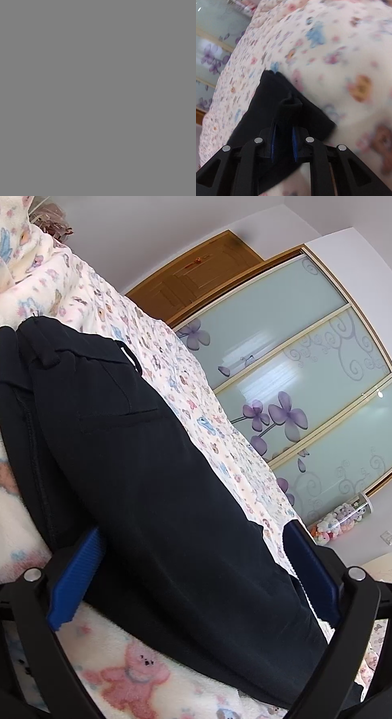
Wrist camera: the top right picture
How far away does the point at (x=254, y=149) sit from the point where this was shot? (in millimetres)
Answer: I'd estimate 64 millimetres.
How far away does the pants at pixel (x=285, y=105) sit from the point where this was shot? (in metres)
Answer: The depth is 0.100 metres.
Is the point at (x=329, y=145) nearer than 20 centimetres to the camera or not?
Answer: Yes.
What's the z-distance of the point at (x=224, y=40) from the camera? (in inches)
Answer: The depth is 56.4 inches.
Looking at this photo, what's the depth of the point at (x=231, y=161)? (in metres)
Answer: That's 0.053 metres.
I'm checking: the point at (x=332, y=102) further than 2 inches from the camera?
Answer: Yes.
